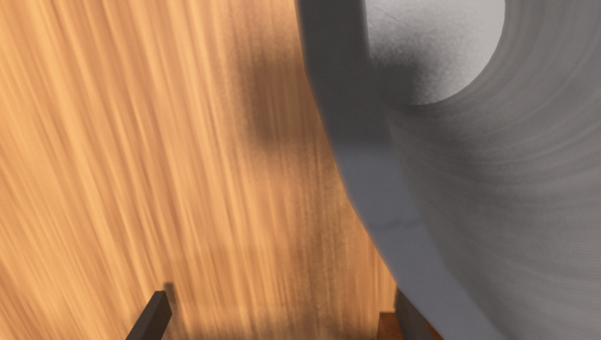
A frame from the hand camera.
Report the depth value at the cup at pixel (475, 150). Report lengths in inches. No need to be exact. approximately 3 in
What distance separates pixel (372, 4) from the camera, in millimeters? approximately 94 mm
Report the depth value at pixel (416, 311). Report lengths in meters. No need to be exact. approximately 0.12 m
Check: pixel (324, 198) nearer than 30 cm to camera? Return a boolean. true
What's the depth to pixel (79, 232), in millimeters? approximately 130 mm
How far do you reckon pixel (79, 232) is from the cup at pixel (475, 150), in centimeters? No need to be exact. approximately 15 cm
